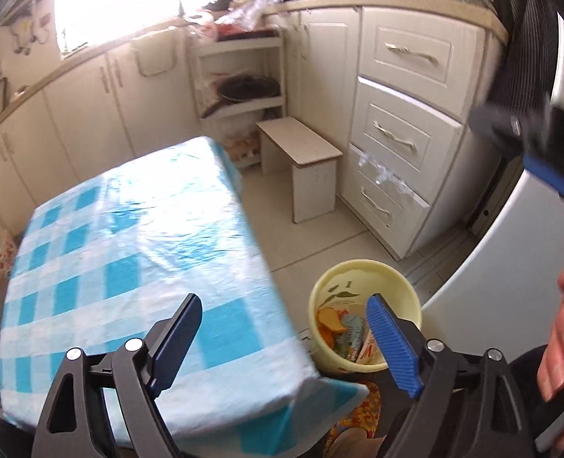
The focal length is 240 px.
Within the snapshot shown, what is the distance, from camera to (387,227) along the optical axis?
26.65 inches

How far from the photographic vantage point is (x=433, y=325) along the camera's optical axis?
1.332ft

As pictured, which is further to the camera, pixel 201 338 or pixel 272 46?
pixel 272 46

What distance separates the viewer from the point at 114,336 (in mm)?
186

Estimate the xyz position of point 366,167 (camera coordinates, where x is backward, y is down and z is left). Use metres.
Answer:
(-0.665, -0.187, -0.254)

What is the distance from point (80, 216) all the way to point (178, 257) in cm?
26.6

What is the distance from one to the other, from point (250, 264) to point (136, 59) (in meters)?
1.076

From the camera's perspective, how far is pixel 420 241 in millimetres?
634

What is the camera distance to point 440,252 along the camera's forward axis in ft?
2.509

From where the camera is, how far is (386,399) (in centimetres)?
43.6

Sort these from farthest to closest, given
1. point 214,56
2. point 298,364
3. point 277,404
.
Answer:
point 214,56 > point 298,364 > point 277,404

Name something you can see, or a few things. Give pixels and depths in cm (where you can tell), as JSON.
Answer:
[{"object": "pale yellow bin", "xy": [365, 272], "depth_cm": 46.5}, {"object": "blue-and-white checked cloth", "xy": [131, 252], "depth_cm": 26.4}, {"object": "white drawers", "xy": [399, 138], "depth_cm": 50.6}, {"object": "small white stool", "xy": [304, 153], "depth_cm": 73.4}, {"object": "white appliance", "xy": [514, 272]}]

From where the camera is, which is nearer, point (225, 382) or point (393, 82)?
point (225, 382)

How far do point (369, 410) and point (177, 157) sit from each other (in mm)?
685

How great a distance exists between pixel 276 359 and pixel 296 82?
3.158 ft

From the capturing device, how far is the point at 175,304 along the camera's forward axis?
21.6 cm

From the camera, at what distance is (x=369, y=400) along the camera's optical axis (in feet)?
1.359

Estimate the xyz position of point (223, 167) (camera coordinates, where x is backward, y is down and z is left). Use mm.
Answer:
(-386, -105, 100)
